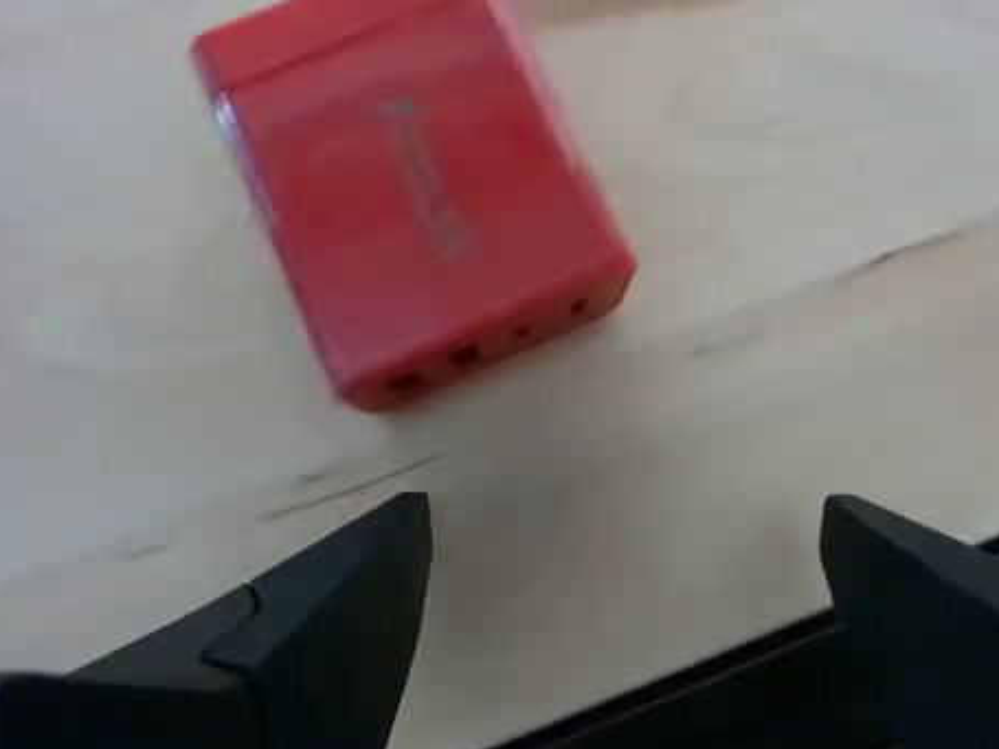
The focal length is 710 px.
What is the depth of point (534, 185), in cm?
9.9
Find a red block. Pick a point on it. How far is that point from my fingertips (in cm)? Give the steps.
Where the fingertips would meet: pixel (624, 525), depth ≈ 11.0 cm
Red block: pixel (409, 198), depth ≈ 9.7 cm
Ahead = object depth - fingertip depth = 9.7 - 11.0 = -1.3 cm
Right of the fingertips ≈ -3.0 cm
Down from the fingertips ≈ -4.7 cm
Distance = √(ahead² + right² + down²) = √((-1.3)² + (-3.0)² + (-4.7)²) = 5.7 cm
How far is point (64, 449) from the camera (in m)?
0.12
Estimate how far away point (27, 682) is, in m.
0.04
